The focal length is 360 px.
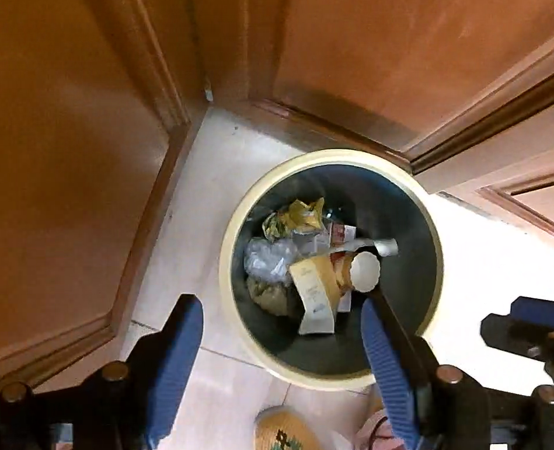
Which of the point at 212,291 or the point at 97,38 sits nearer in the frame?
the point at 97,38

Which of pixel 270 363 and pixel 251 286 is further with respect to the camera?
pixel 251 286

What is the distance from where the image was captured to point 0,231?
6.46 inches

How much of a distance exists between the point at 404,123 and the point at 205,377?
458 millimetres

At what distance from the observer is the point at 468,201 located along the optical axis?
535 millimetres

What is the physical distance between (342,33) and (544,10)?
0.534 ft

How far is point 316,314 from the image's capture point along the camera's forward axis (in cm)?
46.7

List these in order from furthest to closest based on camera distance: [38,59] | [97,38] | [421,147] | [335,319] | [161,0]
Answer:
[335,319] → [421,147] → [161,0] → [97,38] → [38,59]

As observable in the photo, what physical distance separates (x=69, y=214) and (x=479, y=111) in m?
0.36

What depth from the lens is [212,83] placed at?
0.45 metres

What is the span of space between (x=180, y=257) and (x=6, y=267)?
1.158 ft

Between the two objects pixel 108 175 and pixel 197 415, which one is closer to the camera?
pixel 108 175

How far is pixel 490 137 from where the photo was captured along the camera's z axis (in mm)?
291

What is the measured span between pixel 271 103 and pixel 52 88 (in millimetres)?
316

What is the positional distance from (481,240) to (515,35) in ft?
1.57

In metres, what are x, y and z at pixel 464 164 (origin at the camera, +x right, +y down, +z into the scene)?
(0.216, -0.069, 0.370)

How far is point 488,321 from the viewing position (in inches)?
5.75

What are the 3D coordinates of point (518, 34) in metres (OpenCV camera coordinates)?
(0.158, -0.123, 0.172)

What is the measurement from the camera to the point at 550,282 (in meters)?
0.59

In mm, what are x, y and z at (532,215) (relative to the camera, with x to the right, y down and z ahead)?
(418, -13, 482)

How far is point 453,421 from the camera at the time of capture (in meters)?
0.06

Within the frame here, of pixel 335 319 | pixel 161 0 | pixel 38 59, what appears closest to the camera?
pixel 38 59

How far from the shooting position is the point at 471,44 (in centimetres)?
20.5
